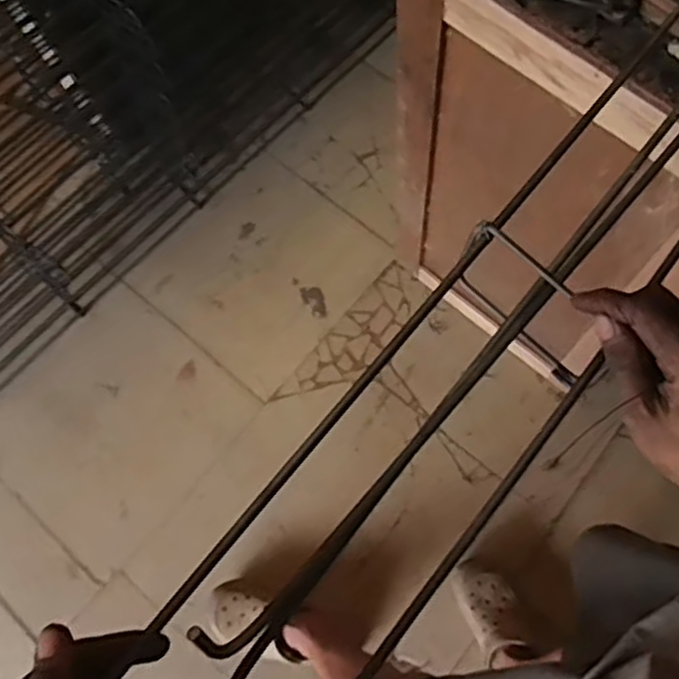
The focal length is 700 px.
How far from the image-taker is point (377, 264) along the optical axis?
5.199 feet

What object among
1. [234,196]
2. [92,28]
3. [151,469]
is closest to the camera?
[92,28]

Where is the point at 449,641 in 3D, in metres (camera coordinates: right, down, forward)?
(0.208, 0.560, 1.366)

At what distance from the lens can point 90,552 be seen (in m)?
1.46

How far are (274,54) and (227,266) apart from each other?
54.1 cm

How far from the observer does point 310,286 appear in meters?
1.58

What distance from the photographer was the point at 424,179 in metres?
1.13

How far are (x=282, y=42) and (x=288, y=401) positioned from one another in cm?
86.9

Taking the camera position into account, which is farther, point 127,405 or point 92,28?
point 127,405

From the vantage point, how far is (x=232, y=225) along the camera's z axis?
1.65m

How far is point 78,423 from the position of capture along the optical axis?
155.7 centimetres

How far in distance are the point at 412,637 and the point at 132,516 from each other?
59.8 cm

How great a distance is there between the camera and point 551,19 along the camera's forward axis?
68.0 centimetres

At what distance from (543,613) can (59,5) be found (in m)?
1.47

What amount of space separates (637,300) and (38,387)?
145.5 centimetres

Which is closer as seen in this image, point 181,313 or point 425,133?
point 425,133

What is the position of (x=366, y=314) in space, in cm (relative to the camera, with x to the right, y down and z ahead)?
(5.9, -5.7, 152.9)

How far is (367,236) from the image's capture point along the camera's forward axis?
1627 mm

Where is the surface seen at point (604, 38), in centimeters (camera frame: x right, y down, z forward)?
(26.5, -30.2, 66.6)

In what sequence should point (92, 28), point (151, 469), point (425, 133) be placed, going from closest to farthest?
point (425, 133)
point (92, 28)
point (151, 469)

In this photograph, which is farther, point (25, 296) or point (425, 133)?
point (25, 296)

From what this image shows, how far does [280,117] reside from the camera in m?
1.75

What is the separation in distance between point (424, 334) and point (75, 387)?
0.76 m
